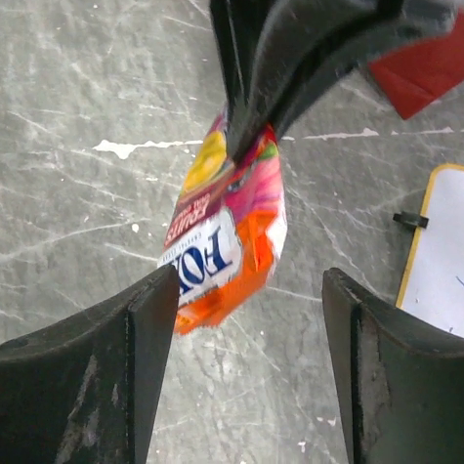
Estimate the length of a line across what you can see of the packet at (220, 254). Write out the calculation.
Real span: about 9.2 cm
Opposite edges: (199, 326), (254, 142)
Span in pixels = sqrt((254 - 199)^2 + (326 - 142)^2) = 192 px
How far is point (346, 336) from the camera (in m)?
0.110
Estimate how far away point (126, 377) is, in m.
0.088
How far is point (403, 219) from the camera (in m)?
0.444
